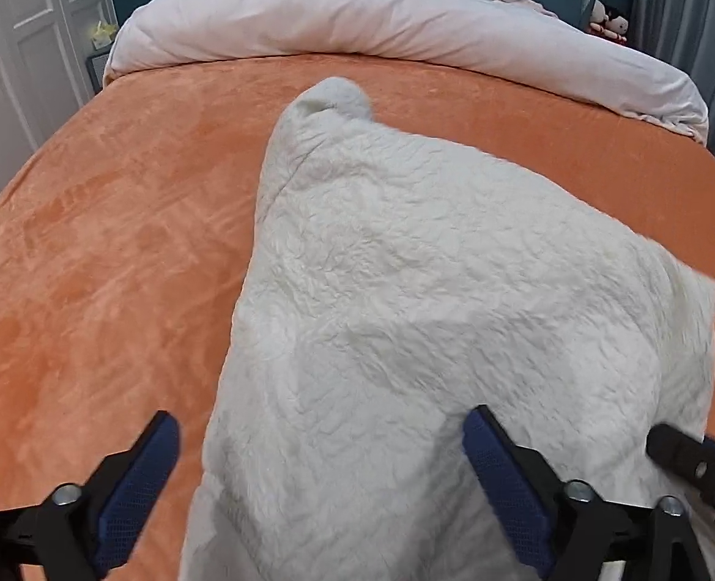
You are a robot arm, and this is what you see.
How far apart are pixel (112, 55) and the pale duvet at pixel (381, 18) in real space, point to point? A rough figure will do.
67 cm
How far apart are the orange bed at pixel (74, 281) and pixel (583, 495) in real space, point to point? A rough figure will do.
40 cm
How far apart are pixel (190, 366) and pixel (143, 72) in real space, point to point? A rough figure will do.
86 cm
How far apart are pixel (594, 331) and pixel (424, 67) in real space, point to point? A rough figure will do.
76 cm
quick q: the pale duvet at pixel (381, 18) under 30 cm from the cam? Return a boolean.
false
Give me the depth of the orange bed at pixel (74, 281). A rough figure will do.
29 cm
